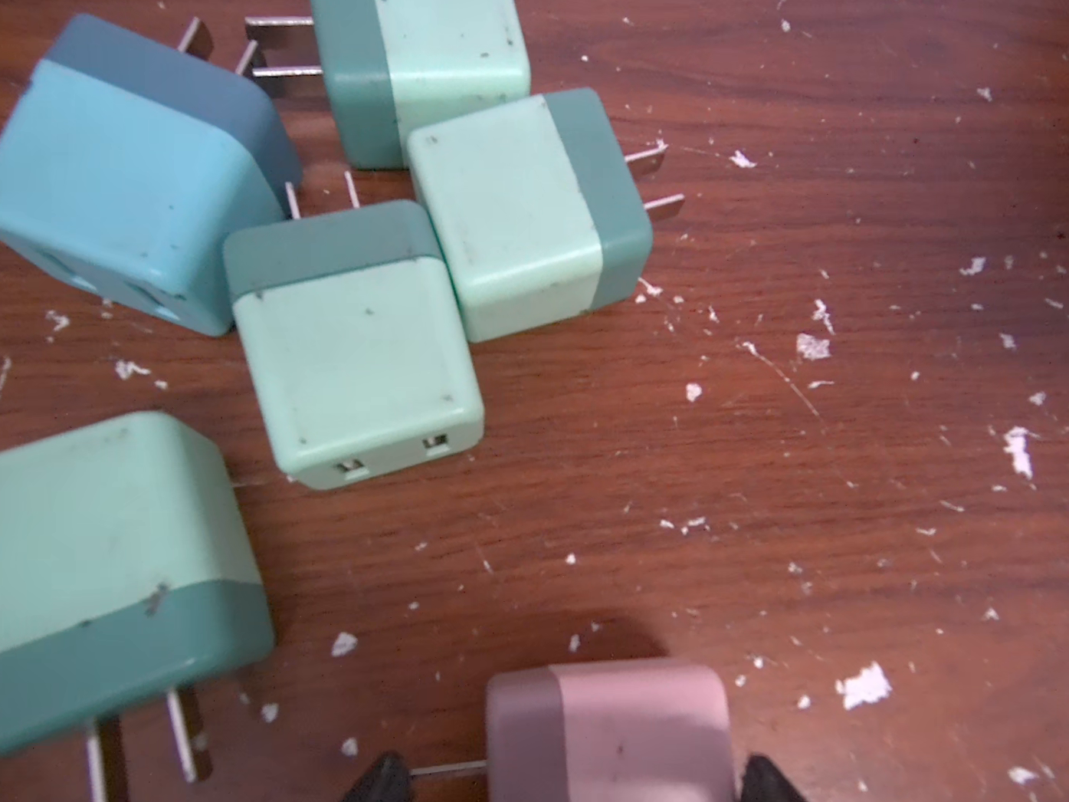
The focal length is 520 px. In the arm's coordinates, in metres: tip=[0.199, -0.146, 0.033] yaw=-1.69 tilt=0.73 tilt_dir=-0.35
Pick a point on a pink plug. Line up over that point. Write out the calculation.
Pink plug: pixel (618, 751)
Going straight down, the gripper lands at: (568, 766)
Error right in the picture ~ 0.007 m
Error up in the picture ~ 0.004 m
Picture right, in the arm's axes = (cos(yaw), sin(yaw)) = (cos(-1.69), sin(-1.69)) = (-0.119, -0.993)
Picture up, in the arm's axes = (-sin(yaw), cos(yaw)) = (0.993, -0.119)
Move = error right * picture right + error up * picture up = 0.007 * (-0.119, -0.993) + 0.004 * (0.993, -0.119) = (0.003, -0.007) m
Goal = tip + move = (0.199, -0.146) + (0.003, -0.007) = (0.202, -0.153) m
Distance to move = sqrt(0.003**2 + (-0.007)**2) = 0.008 m
Lined up already (within 0.02 m)? 0.008 < 0.02, so yes
